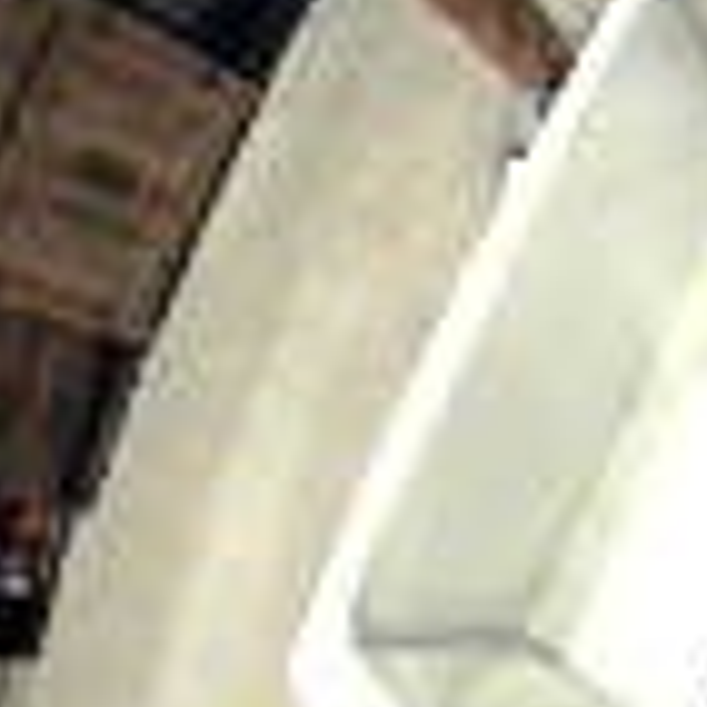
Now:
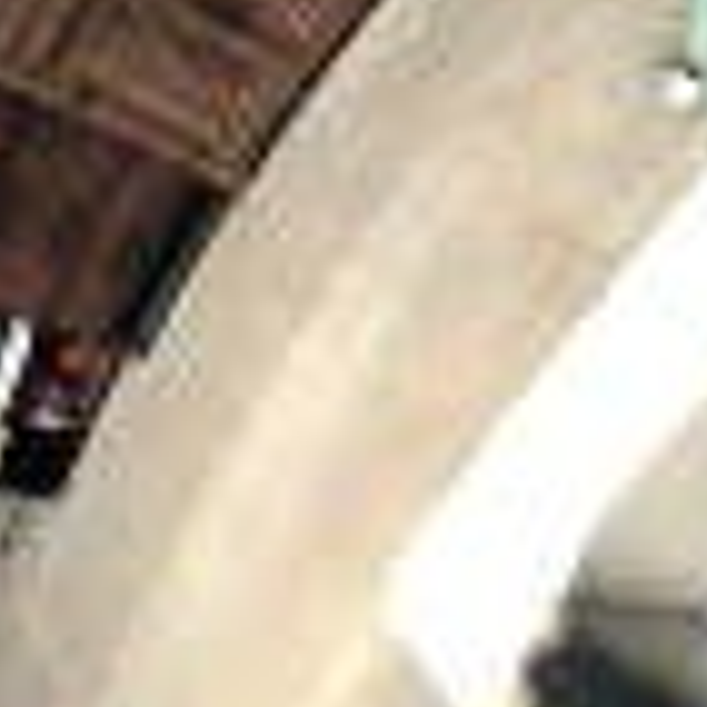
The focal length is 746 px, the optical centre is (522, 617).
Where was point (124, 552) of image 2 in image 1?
[106, 699]
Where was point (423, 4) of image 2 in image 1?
[281, 139]
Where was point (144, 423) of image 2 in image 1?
[102, 573]
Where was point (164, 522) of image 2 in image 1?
[137, 662]
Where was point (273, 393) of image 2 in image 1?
[214, 522]
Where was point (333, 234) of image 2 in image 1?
[241, 364]
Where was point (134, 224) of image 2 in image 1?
[58, 389]
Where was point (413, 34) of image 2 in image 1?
[278, 168]
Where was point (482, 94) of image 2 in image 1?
[349, 210]
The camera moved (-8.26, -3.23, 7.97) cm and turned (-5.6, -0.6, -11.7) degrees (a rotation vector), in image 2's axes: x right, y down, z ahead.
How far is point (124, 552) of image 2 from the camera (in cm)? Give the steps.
Match in image 1: (106, 699)
Lens distortion: too large to triangulate
Estimated depth ≈ 201.6 cm
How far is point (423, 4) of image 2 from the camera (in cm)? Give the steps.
Match in image 1: (281, 139)
Lens distortion: too large to triangulate
Estimated depth ≈ 148.9 cm
